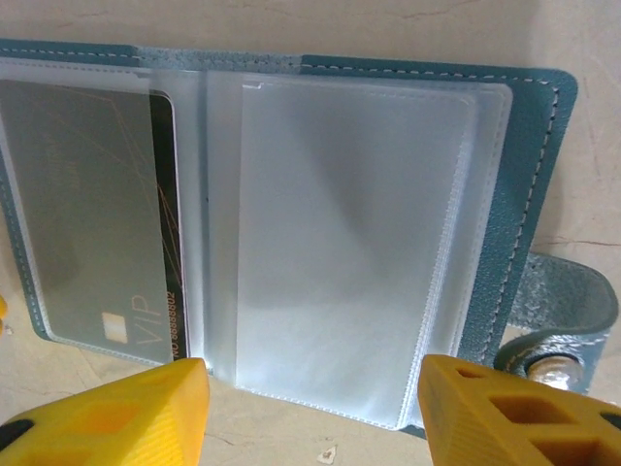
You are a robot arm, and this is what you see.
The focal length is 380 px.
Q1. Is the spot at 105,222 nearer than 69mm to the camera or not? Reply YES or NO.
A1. NO

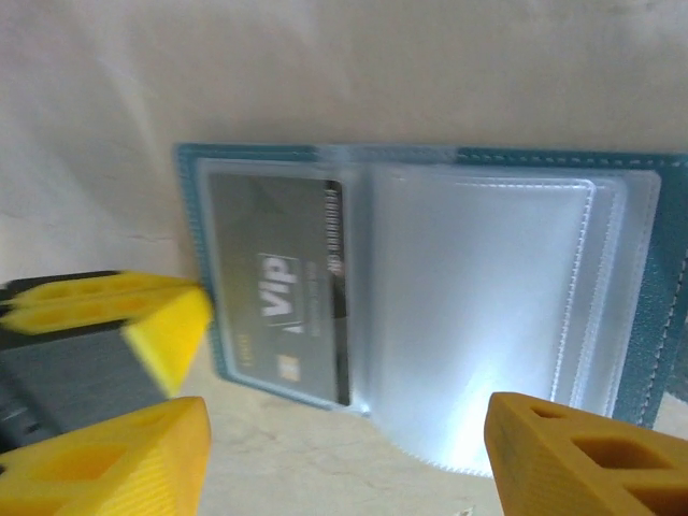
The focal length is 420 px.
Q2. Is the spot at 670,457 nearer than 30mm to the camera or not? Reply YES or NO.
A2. NO

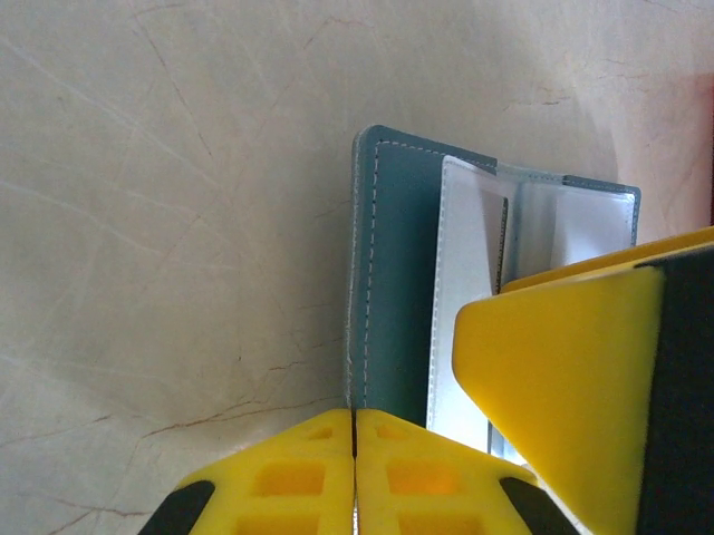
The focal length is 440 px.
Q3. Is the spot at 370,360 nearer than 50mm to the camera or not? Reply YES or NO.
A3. NO

